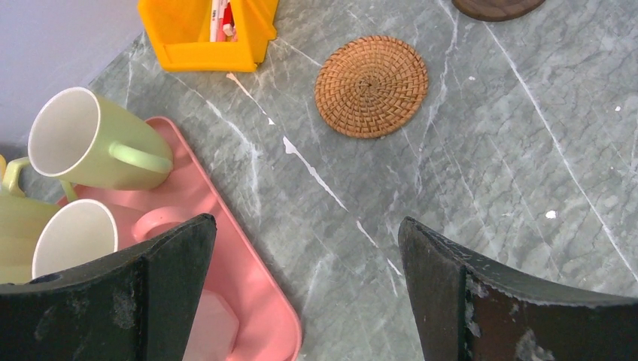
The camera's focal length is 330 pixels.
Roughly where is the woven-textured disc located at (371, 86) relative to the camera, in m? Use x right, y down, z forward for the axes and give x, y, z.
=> 0.050, -0.091, 0.307
